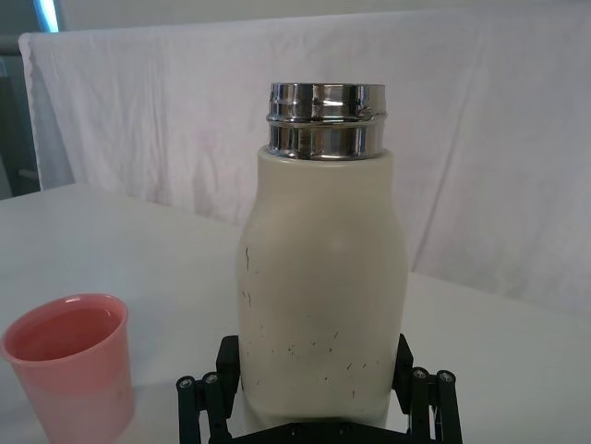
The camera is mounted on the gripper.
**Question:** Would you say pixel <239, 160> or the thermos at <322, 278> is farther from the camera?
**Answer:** pixel <239, 160>

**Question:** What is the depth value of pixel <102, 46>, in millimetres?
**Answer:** 714 millimetres

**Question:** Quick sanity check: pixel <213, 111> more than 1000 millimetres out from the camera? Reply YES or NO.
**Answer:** NO

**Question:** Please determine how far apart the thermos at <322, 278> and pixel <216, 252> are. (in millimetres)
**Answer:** 410 millimetres

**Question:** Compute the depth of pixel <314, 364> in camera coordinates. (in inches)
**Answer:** 5.0 inches

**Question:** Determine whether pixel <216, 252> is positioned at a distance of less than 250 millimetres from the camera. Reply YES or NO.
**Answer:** NO

